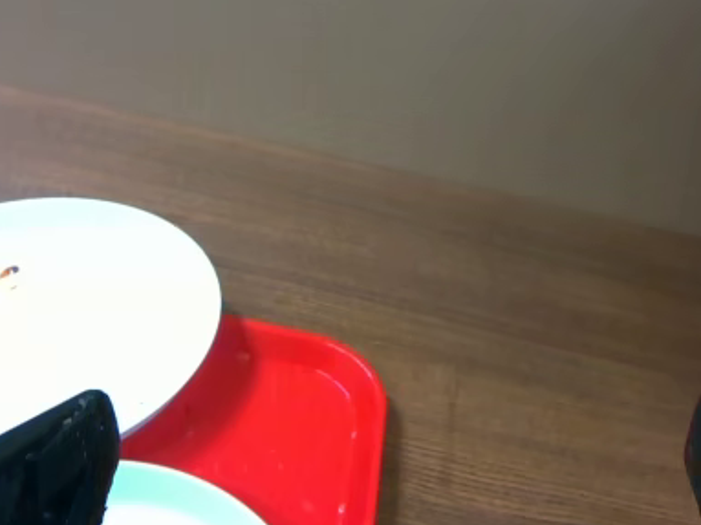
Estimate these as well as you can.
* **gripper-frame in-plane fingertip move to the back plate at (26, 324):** left by 20 cm, down by 12 cm
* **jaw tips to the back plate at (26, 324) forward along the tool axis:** 19 cm
